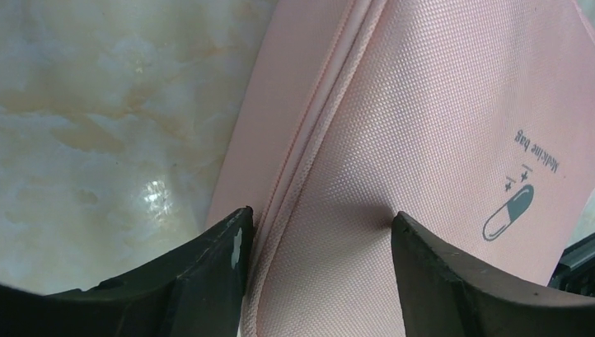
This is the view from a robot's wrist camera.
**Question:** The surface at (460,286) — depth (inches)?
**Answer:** About 2.8 in.

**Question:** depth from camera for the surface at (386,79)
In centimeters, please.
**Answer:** About 12.3 cm.

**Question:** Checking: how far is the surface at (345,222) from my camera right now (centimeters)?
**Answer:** About 13.5 cm.

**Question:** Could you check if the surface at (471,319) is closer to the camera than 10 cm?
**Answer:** Yes.

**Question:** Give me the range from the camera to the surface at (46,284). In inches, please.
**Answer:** About 7.4 in.

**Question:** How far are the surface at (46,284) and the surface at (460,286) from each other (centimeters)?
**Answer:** About 20.1 cm.

